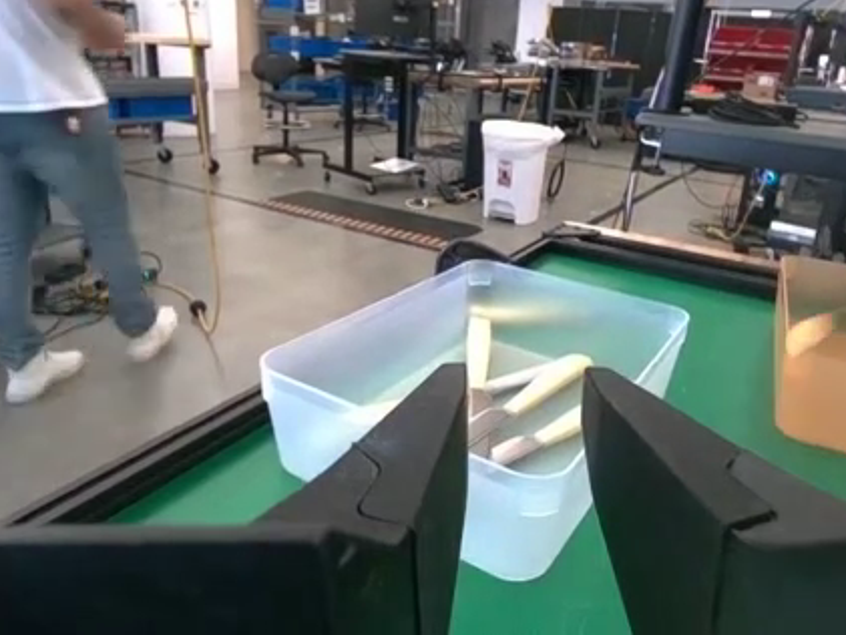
The sideways direction that takes the gripper toward the pale handle at (x=545, y=386) is right.
camera-frame move from the pale handle at (x=545, y=386) to the cream handle at (x=477, y=326): 4.8 cm left, 3.8 cm up and 7.7 cm forward
